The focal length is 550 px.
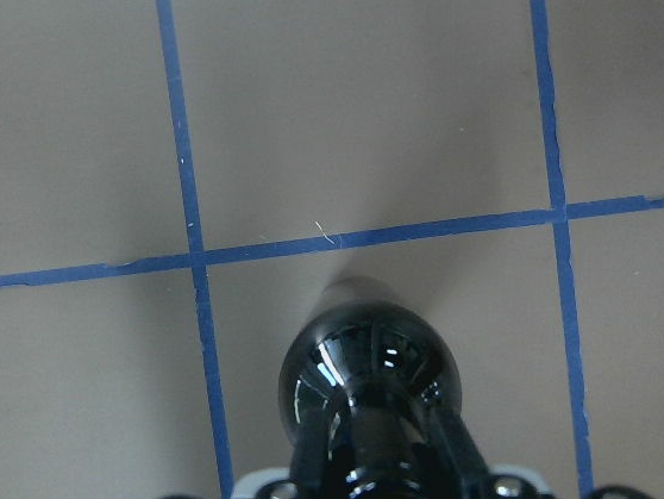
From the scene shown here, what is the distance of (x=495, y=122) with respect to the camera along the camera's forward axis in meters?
0.354

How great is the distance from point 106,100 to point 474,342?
29.7 centimetres

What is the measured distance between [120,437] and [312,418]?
0.287 meters

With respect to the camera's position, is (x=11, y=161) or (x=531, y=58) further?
(x=11, y=161)

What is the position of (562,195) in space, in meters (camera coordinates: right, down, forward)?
(0.150, -0.035, 0.354)

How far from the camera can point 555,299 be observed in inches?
14.12

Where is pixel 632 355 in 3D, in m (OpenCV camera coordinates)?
(0.197, 0.069, 0.357)

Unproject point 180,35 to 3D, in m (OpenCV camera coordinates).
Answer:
(-0.102, -0.144, 0.367)

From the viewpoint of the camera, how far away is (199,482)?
0.388 meters

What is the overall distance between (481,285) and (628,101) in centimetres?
15.1

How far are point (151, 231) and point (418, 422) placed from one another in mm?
268

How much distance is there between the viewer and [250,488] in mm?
115

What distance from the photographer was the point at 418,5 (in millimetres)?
352

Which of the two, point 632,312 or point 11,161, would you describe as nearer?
point 632,312

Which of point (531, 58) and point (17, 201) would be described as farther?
point (17, 201)

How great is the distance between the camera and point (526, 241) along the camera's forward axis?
1.173ft

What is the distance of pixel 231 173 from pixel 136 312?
117 mm

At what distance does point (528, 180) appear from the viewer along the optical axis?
35.5 centimetres

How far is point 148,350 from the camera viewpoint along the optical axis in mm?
385

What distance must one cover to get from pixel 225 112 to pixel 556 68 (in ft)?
0.716

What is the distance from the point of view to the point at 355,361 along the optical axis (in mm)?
205
